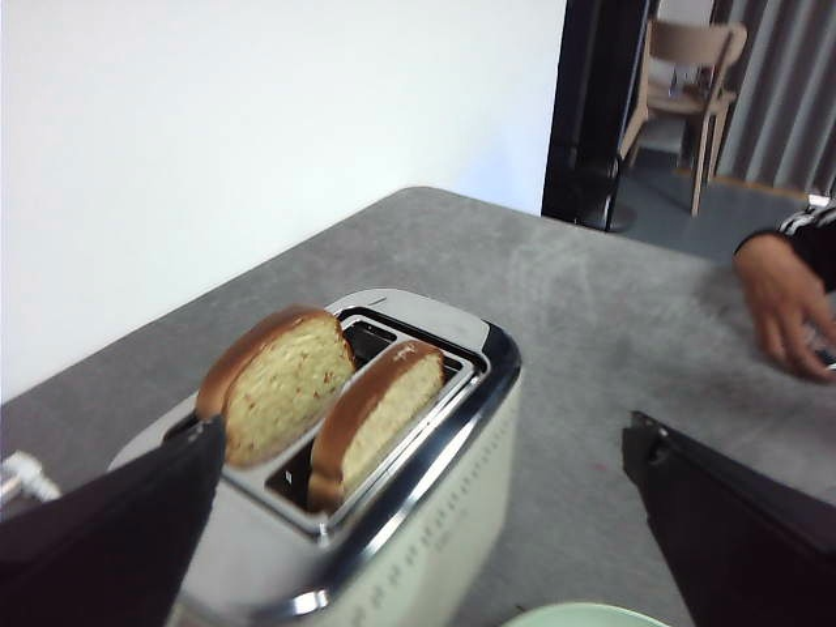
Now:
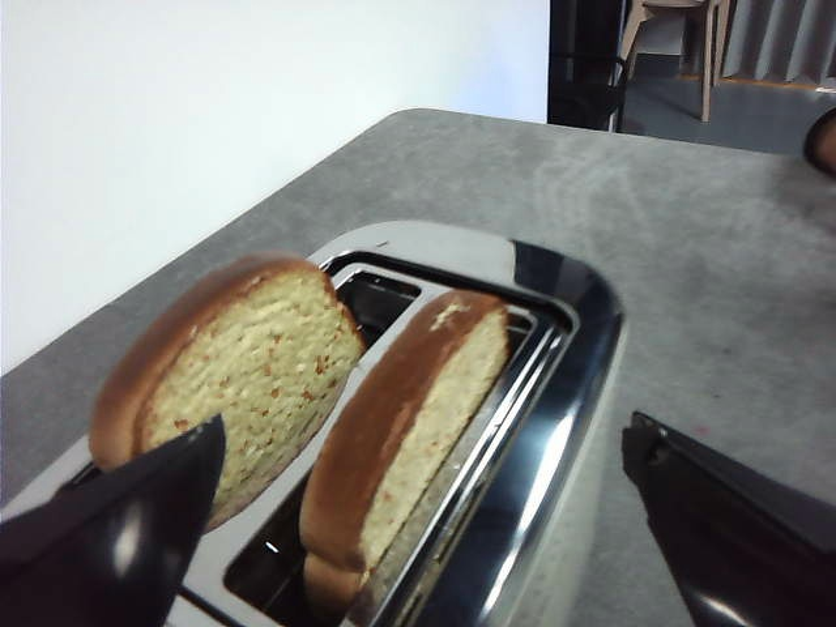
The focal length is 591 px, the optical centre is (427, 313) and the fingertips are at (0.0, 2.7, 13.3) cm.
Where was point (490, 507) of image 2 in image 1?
[413, 467]
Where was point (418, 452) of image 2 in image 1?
[378, 425]
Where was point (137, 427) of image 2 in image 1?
[226, 396]
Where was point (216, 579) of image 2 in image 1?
[260, 485]
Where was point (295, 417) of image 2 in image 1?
[307, 408]
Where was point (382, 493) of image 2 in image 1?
[355, 440]
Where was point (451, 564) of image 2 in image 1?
[386, 493]
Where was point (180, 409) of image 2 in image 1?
[248, 389]
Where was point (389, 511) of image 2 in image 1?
[358, 454]
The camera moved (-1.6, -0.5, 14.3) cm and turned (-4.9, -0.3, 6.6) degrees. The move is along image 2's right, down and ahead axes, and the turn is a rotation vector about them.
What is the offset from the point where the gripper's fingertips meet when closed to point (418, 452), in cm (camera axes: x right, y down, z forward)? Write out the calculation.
In image 1: (378, 425)
Lens distortion: small
Without the rotation = (378, 425) rotated by (4.9, 0.3, -6.6) degrees = (392, 378)
Parallax in y = 378 - 452 = -74 px
Pixels from centre = 378 - 313 = 65 px
Depth = (focal length * move down - pixels from centre * move ahead) / parallax = (591 * (-0.5) - 65 * 14.3) / (-74) = (-295.5 - 929.5) / (-74) = -1225 / (-74) = 16.6 cm
Right of the camera = (x - centre x) * depth / focal length = (418 - 427) * 16.6 / 591 = -0.3 cm
Down from the camera = (y - centre y) * depth / focal length = (452 - 313) * 16.6 / 591 = 3.9 cm
From the fingertips = (right, down, depth) - fingertips = (-0.3, 3.9, 16.6) - (0.0, 2.7, 13.3) = (-0.3, 1.2, 3.3) cm
Would closing now pinch that exact spot? no
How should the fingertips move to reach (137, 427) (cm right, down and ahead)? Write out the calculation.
In image 1: (226, 396)
Lens distortion: small
Without the rotation = (226, 396) rotated by (4.9, 0.3, -6.6) degrees = (239, 367)
Parallax in x = 239 - 137 = 102 px
Pixels from centre = 239 - 427 = -188 px
Depth = (focal length * move right - pixels from centre * move ahead) / parallax = (591 * (-1.6) - (-188) * 14.3) / 102 = (-945.6 - (-2688.4)) / 102 = 1742.8 / 102 = 17.1 cm
Right of the camera = (x - centre x) * depth / focal length = (137 - 427) * 17.1 / 591 = -8.4 cm
Down from the camera = (y - centre y) * depth / focal length = (427 - 313) * 17.1 / 591 = 3.3 cm
From the fingertips = (right, down, depth) - fingertips = (-8.4, 3.3, 17.1) - (0.0, 2.7, 13.3) = (-8.4, 0.6, 3.8) cm
Would closing now pinch that exact spot? no
